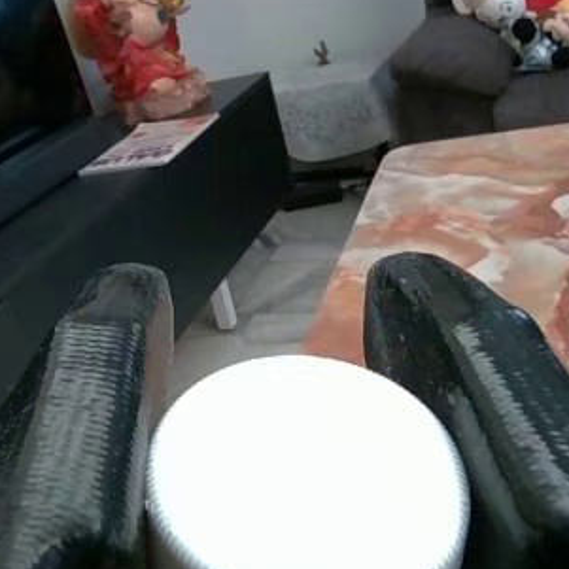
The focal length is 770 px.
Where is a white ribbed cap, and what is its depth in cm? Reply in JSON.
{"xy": [309, 509], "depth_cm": 6.1}
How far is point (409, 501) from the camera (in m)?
0.061
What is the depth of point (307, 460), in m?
0.064
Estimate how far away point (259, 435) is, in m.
0.067
